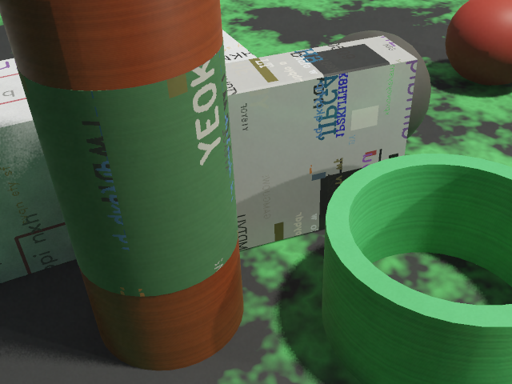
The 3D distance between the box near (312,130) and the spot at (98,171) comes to 0.106 meters.
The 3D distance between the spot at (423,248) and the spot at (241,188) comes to 0.088 meters.
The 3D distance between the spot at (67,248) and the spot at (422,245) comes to 0.161 meters.
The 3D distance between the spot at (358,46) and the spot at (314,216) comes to 0.080 meters.
